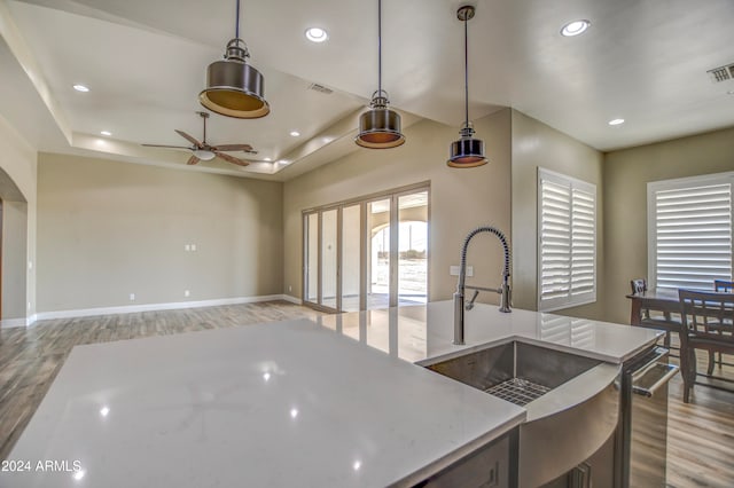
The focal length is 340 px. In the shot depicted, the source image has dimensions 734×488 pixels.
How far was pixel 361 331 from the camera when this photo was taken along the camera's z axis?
1662mm

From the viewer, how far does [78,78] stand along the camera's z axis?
154 inches

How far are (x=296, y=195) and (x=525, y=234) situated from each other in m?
5.63

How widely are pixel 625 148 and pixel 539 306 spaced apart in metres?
2.97

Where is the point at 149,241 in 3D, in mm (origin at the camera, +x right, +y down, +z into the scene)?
(-4545, -60, 7031)

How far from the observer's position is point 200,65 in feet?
11.9

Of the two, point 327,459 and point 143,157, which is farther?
point 143,157

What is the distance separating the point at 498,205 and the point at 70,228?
7.50 metres

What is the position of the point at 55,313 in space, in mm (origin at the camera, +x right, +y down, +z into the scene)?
(-5727, 1276, 6184)

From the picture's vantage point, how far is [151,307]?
7.03 meters

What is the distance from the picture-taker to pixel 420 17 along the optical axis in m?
2.20

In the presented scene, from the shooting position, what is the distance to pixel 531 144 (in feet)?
12.5

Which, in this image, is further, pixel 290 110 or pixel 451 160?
pixel 290 110

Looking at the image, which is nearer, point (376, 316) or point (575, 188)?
point (376, 316)

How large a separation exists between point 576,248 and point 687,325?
1.53 metres

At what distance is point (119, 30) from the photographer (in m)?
3.04

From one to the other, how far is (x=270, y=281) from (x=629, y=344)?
7.88m

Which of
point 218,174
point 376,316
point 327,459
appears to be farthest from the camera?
point 218,174

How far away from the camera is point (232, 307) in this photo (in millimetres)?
7469

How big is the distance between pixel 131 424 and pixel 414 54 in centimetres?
277

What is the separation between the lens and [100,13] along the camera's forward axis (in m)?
2.14

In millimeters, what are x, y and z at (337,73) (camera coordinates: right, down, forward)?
(-249, -1452, 2867)

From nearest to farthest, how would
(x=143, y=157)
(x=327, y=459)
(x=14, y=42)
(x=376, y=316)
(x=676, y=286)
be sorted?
1. (x=327, y=459)
2. (x=376, y=316)
3. (x=14, y=42)
4. (x=676, y=286)
5. (x=143, y=157)
